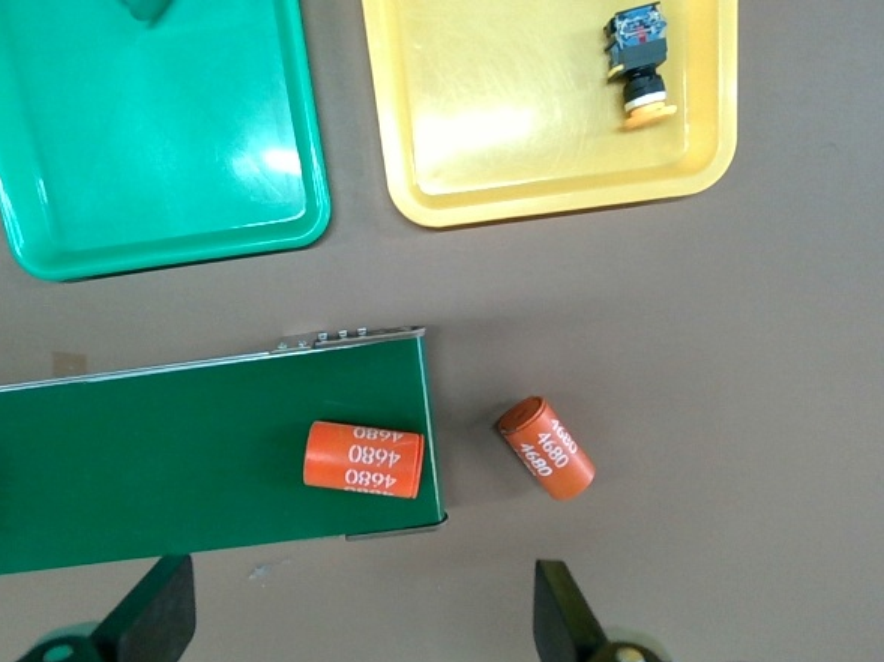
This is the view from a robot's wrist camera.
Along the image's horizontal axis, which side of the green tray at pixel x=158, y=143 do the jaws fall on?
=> Right.
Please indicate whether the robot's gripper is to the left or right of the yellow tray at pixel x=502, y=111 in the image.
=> Left.
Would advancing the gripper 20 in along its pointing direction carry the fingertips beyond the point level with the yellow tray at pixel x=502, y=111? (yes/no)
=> Yes.
